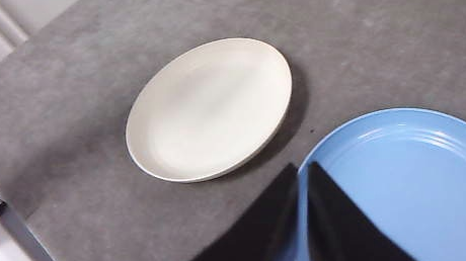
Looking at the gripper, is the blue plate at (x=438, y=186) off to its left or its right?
right

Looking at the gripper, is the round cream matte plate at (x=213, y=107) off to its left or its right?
left

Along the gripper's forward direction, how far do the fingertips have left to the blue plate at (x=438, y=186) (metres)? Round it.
0.24

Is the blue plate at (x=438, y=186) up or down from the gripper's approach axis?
down

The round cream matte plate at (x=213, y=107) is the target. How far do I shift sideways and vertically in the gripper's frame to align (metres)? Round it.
0.10 to the left, then 0.17 down

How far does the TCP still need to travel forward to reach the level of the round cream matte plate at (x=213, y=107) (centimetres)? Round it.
39

